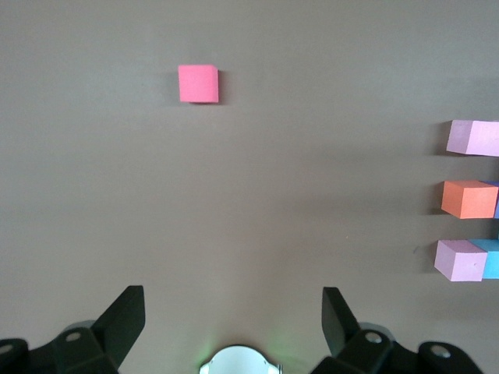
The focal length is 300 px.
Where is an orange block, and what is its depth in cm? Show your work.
Pixel: (468, 199)
Edge pixels: (470, 181), (470, 217)
Size in pixels = 217 - 181 = 36 px
Real size: about 7.1 cm
Depth = focal length * real size / size in pixels = 300 * 7.1 / 36 = 59.2 cm
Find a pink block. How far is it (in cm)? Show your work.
Pixel: (198, 79)
Edge pixels: (179, 83), (217, 83)
Size in pixels = 217 - 179 = 38 px
Real size: about 6.6 cm
Depth = focal length * real size / size in pixels = 300 * 6.6 / 38 = 52.1 cm
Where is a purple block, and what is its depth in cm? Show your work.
Pixel: (470, 136)
Edge pixels: (472, 154), (474, 121)
Size in pixels = sqrt((474 - 472)^2 + (154 - 121)^2) = 33 px
Real size: about 5.7 cm
Depth = focal length * real size / size in pixels = 300 * 5.7 / 33 = 51.8 cm
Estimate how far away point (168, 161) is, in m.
0.613
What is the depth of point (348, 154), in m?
0.598
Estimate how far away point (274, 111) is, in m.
0.582
